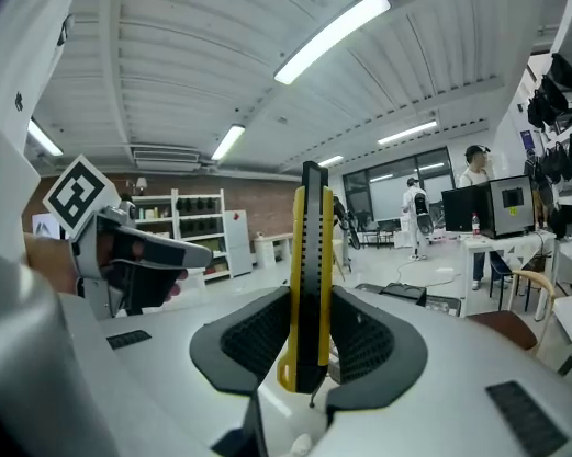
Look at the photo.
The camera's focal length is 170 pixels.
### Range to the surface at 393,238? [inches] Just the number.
152.2

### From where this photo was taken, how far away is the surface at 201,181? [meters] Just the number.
3.843

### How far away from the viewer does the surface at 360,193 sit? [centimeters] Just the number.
505.0

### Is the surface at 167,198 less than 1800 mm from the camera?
No

